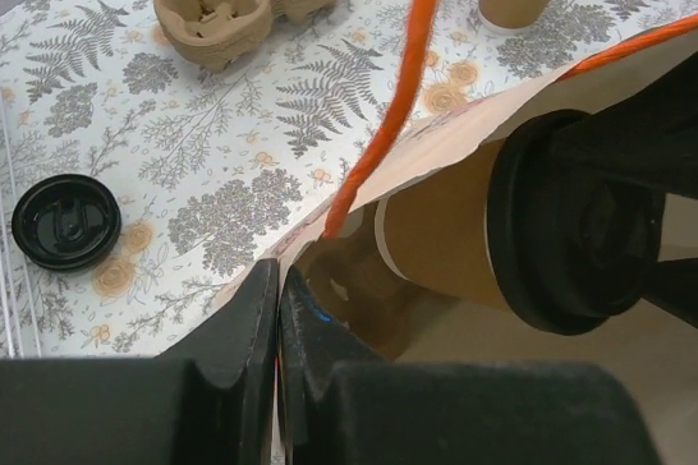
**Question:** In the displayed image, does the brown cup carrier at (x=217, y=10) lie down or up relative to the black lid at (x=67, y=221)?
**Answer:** Up.

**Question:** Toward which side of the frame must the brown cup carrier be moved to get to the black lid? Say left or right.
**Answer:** Left.

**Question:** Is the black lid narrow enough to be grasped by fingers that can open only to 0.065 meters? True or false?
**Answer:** False.

